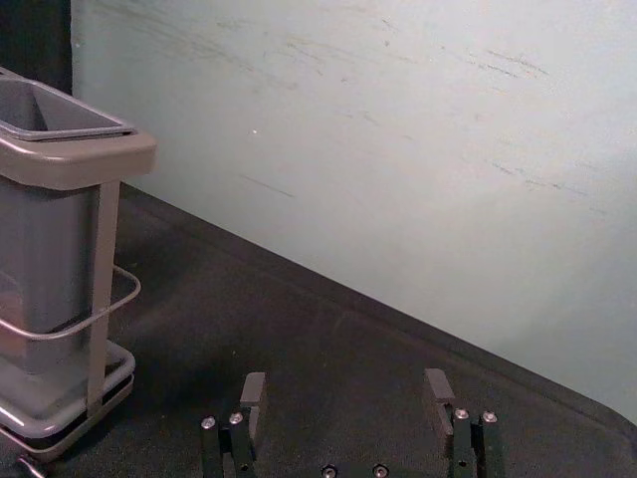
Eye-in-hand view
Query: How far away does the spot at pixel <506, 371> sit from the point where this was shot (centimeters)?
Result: 38.2cm.
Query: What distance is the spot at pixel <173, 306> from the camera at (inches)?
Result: 12.8in.
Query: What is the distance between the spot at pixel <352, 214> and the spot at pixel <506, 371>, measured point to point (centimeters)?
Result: 40.4cm.
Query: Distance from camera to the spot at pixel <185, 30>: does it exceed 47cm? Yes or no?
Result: Yes.
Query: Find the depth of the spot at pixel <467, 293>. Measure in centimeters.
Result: 71.2cm.
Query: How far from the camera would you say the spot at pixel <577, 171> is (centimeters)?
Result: 59.0cm.
